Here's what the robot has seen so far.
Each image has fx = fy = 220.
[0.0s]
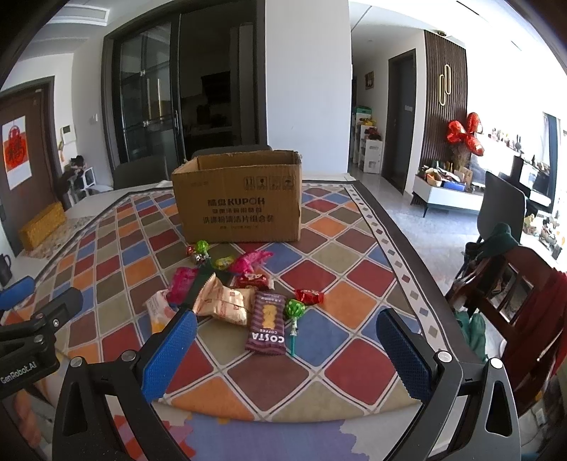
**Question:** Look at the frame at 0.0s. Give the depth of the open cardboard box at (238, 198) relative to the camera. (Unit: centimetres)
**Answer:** 35.7 centimetres.

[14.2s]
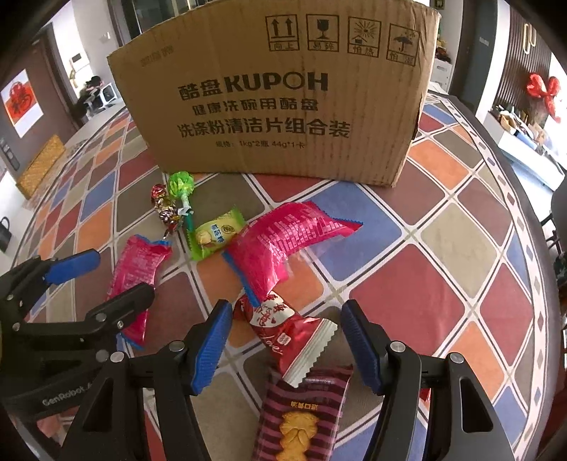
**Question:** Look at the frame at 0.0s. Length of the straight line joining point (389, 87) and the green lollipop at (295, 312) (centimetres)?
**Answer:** 370.2 centimetres.

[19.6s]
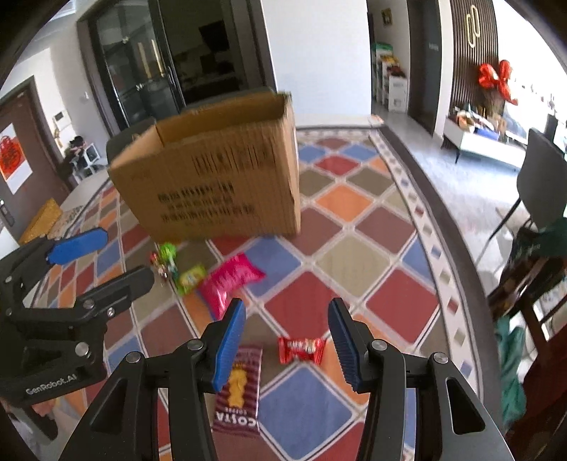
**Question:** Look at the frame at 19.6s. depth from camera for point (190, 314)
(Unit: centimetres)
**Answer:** 22.4 centimetres.

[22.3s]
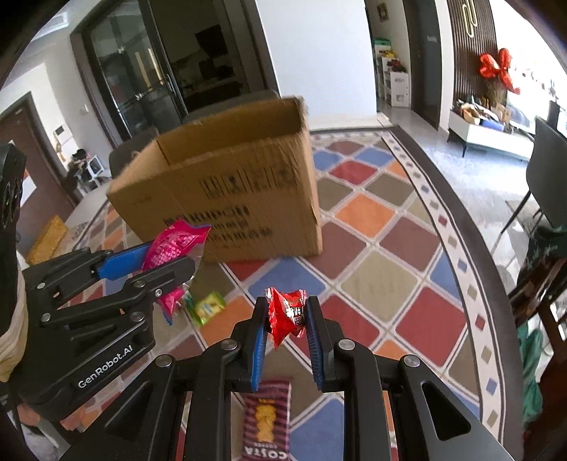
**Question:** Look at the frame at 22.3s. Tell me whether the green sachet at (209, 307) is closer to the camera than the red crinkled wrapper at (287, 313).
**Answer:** No.

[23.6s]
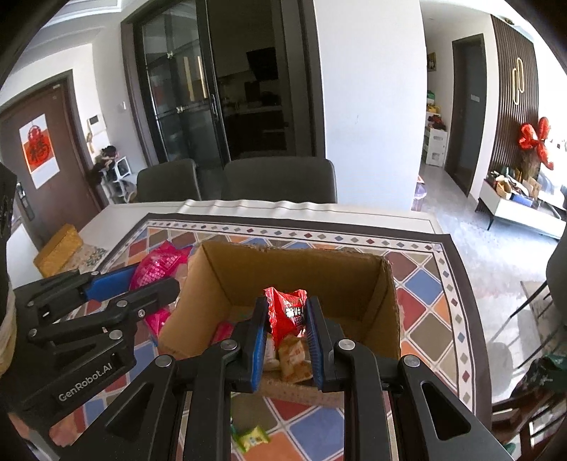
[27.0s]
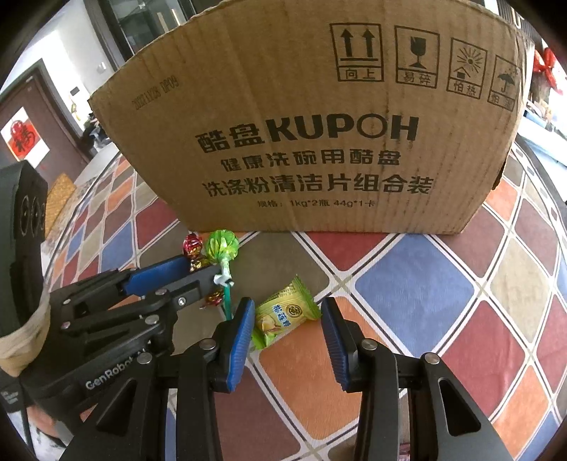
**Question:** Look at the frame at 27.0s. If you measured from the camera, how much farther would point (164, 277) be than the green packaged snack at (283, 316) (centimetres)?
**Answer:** 2.2 centimetres.

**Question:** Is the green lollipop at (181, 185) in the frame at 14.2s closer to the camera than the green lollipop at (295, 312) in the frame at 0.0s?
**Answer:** Yes.

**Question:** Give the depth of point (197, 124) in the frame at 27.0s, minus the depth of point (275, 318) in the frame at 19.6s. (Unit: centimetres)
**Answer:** -12.6 centimetres.

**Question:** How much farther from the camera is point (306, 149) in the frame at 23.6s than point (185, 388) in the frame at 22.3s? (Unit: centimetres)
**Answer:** 133.2 centimetres.

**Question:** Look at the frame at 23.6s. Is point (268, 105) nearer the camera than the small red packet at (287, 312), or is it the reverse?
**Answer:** The small red packet at (287, 312).

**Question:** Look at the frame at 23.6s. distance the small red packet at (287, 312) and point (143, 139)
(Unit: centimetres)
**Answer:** 202.7 centimetres.

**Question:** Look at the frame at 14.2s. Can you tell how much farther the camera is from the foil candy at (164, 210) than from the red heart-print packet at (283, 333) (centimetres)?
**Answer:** 6.1 centimetres.

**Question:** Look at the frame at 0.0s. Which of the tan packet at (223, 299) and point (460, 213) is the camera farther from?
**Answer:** Point (460, 213).

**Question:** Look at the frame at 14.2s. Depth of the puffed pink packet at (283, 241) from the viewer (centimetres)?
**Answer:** 11.5 centimetres.

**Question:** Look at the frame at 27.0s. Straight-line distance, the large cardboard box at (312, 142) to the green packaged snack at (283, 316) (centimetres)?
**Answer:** 9.1 centimetres.

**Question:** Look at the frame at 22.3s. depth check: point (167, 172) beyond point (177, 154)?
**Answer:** No.

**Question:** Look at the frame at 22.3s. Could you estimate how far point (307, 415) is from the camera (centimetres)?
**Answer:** 14.7 centimetres.

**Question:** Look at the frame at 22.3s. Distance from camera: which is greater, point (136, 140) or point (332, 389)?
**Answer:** Point (136, 140).

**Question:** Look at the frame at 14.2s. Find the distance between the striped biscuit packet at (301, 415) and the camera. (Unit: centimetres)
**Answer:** 8.5 centimetres.

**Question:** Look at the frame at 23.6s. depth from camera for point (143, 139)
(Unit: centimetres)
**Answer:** 141.9 centimetres.

